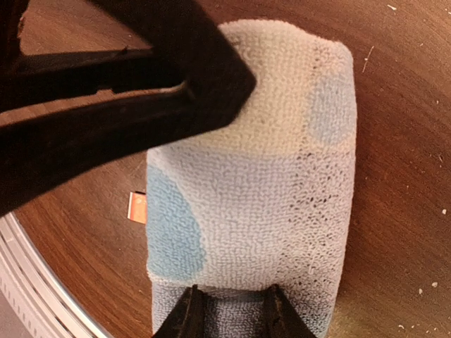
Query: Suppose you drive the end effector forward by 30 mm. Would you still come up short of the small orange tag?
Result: Yes
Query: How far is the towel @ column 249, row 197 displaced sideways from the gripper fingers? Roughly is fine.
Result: 5 mm right
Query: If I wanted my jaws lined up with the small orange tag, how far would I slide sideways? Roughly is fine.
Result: 53 mm left
